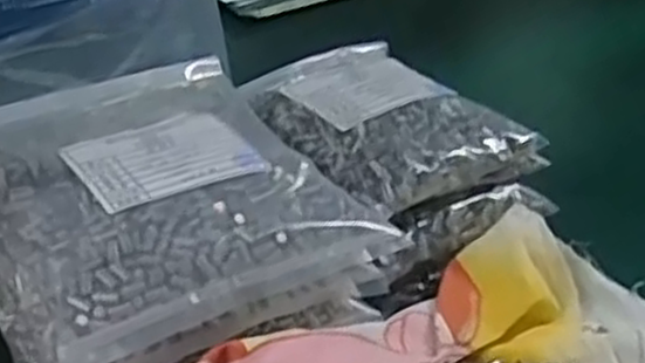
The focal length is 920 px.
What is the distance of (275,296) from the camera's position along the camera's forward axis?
1.615ft

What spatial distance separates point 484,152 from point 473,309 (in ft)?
0.323

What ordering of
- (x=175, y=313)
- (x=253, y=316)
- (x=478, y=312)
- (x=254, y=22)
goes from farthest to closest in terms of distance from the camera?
(x=254, y=22) → (x=478, y=312) → (x=253, y=316) → (x=175, y=313)

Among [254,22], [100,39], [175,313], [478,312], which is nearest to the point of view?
[175,313]

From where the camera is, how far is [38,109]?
0.569 metres

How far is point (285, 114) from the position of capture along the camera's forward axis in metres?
0.598

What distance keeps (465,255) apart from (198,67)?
221mm

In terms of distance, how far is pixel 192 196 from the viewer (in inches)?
19.03

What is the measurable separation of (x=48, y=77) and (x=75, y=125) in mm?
67

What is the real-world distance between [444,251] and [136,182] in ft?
0.653

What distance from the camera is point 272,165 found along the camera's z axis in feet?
1.726

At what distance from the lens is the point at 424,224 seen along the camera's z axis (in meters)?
0.567

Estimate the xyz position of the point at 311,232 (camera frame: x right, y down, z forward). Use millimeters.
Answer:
(-6, 27, 486)

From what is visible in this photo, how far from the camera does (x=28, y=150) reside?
20.47 inches

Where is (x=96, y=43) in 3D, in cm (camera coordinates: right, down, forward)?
(-14.8, -9.0, 59.8)

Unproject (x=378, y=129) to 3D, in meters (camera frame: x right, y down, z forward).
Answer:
(0.035, -0.032, 0.569)

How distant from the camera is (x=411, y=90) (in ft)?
2.001

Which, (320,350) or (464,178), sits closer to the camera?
(320,350)

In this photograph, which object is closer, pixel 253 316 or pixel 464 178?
pixel 253 316

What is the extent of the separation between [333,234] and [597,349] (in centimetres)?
17.6

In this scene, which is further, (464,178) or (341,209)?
(464,178)

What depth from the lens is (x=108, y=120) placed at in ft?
1.823

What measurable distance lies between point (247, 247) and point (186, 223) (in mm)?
33
